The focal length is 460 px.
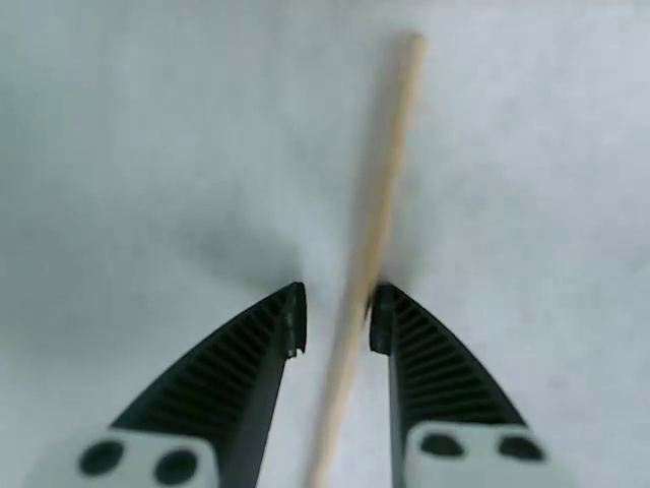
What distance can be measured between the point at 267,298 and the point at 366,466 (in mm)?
69

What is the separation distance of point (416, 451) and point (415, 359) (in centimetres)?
2.7

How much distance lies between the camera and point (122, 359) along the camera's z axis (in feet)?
0.442

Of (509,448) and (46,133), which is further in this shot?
(46,133)

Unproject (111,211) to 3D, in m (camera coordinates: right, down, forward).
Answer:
(-0.058, -0.008, 0.121)

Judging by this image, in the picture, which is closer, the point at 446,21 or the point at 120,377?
the point at 446,21

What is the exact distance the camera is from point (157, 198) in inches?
4.71

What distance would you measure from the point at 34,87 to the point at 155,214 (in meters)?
0.040

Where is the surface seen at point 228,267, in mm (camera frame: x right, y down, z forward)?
(-29, 7, 126)

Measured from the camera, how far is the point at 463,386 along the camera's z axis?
0.092 metres

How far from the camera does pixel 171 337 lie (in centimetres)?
13.3

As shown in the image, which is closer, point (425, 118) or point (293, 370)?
point (425, 118)

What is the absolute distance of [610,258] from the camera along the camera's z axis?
0.128m

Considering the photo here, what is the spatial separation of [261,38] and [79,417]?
123 mm

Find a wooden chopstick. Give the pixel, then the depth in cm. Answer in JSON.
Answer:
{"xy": [388, 164], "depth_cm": 11.8}

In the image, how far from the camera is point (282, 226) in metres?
0.122

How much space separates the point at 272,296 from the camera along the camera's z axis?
0.121 metres

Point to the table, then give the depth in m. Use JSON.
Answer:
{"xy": [123, 122], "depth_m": 0.113}

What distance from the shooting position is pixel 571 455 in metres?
0.149
